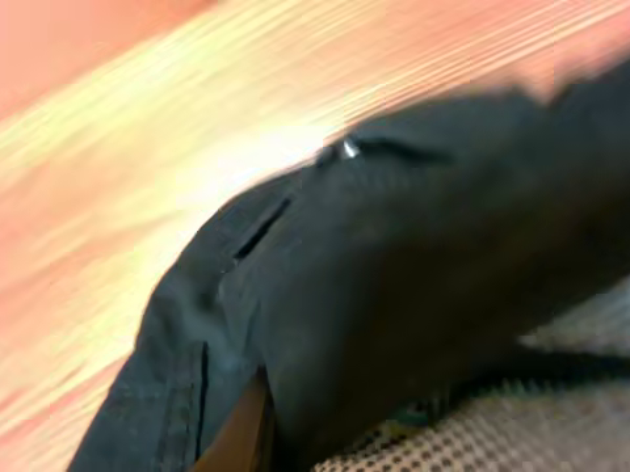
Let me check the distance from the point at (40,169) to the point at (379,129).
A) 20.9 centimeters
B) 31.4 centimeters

B)

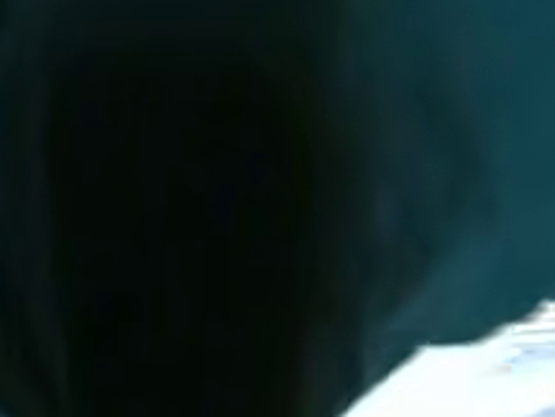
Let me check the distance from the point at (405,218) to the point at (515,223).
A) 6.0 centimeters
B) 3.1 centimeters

B)

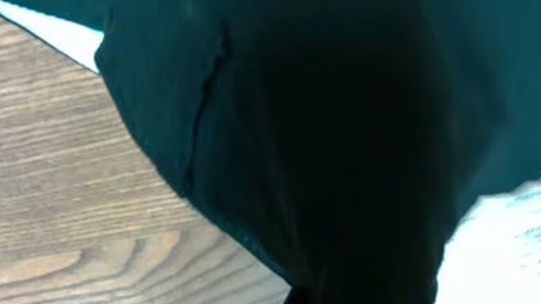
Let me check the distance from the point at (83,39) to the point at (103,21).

1.6 centimeters

